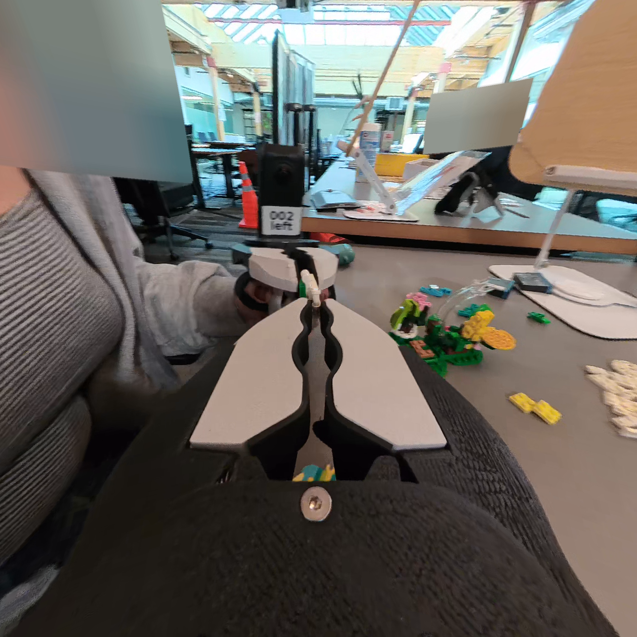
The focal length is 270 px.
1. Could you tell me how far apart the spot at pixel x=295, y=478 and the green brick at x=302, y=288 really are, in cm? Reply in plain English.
The direct distance between the spot at pixel x=295, y=478 and the green brick at x=302, y=288 works out to 12.3 centimetres.
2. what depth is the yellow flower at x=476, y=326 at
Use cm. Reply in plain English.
The z-distance from the camera to the yellow flower at x=476, y=326 is 25.3 centimetres.
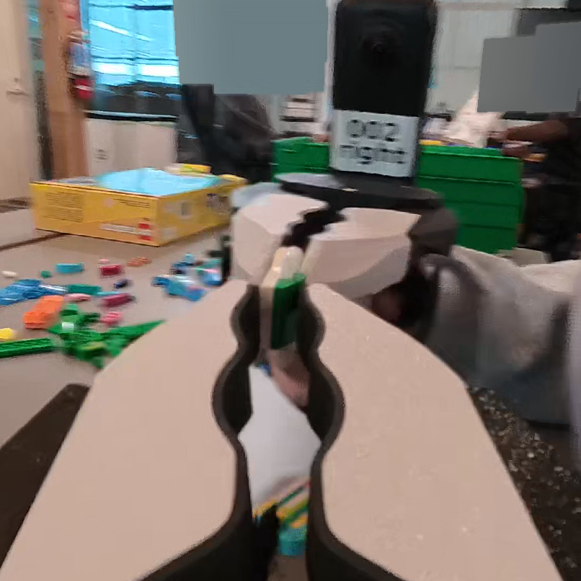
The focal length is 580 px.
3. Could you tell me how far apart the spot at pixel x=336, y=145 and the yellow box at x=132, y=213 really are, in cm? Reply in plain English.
The direct distance between the spot at pixel x=336, y=145 and the yellow box at x=132, y=213 works out to 47.1 centimetres.
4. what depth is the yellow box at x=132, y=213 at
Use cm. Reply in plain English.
The z-distance from the camera to the yellow box at x=132, y=213 is 71.1 centimetres.
